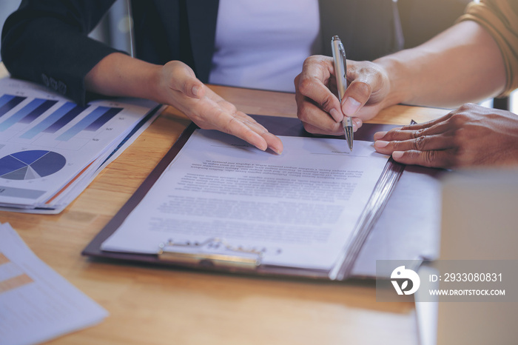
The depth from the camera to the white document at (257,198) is 611 mm.
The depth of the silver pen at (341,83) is 752 mm.
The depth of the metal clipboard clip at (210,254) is 545 mm.
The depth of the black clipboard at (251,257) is 542 mm.
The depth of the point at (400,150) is 690 mm.
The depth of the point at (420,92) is 854 mm.
